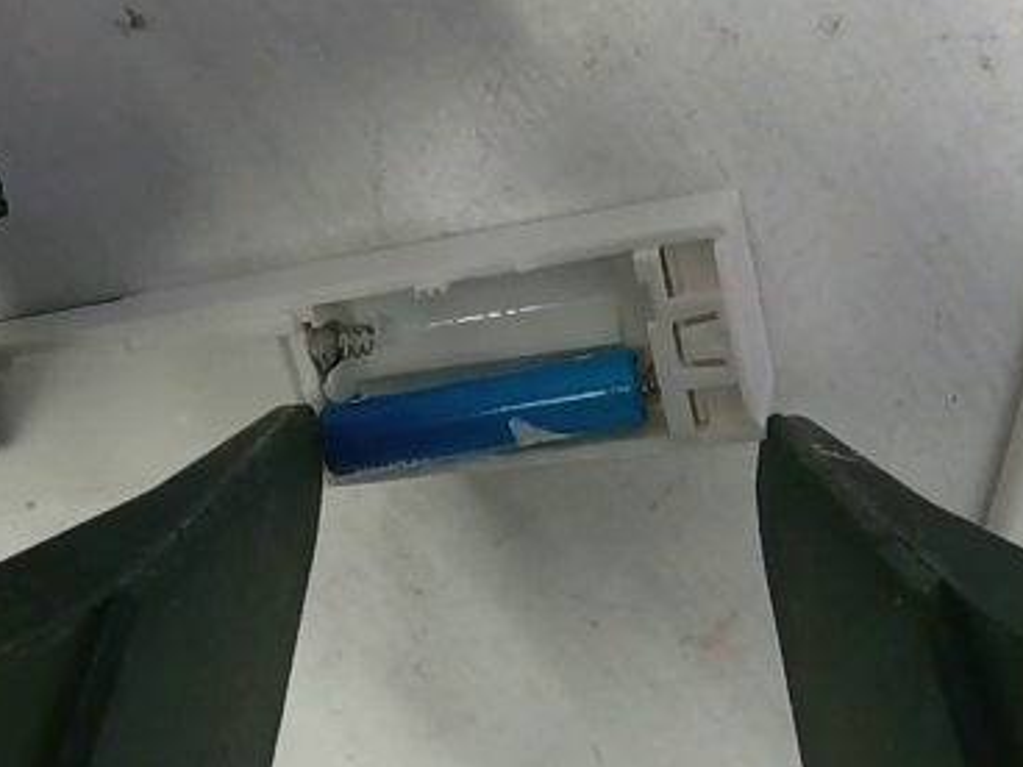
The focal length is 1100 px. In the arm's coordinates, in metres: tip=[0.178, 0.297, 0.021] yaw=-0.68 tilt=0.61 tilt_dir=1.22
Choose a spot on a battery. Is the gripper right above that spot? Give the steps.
Battery: at (585, 396)
Where the gripper would land: (536, 440)
Gap right in the image ≈ 0.008 m
Gap up in the image ≈ 0.009 m
Image right, in the arm's axes = (cos(yaw), sin(yaw)) = (cos(-0.68), sin(-0.68)) = (0.778, -0.629)
Image up, in the arm's axes = (-sin(yaw), cos(yaw)) = (0.629, 0.778)
Move = gap right * image right + gap up * image up = 0.008 * (0.778, -0.629) + 0.009 * (0.629, 0.778) = (0.012, 0.002) m
New position = tip + move = (0.178, 0.297) + (0.012, 0.002) = (0.190, 0.299) m
Distance to move = sqrt(0.012^2 + 0.002^2) = 0.012 m
Lined up (within 0.02 m)? 0.012 < 0.02, so yes
